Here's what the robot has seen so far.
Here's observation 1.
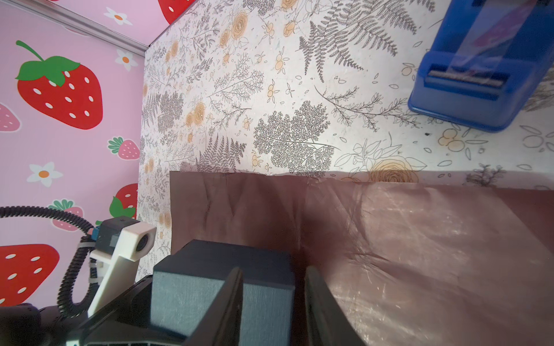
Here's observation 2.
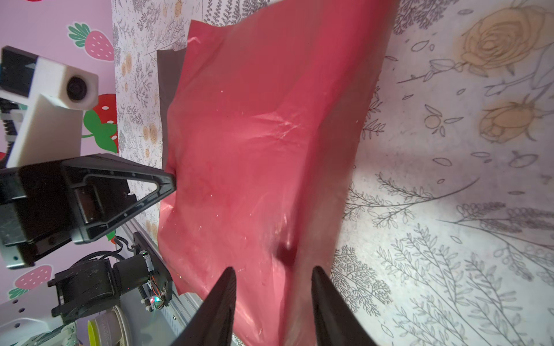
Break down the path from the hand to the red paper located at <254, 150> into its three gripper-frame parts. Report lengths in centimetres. left 1.0 centimeters, up 4.5 centimeters and forward 4.4 centimeters
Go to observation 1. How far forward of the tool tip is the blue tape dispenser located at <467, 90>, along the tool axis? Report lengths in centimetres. 5.0 centimeters
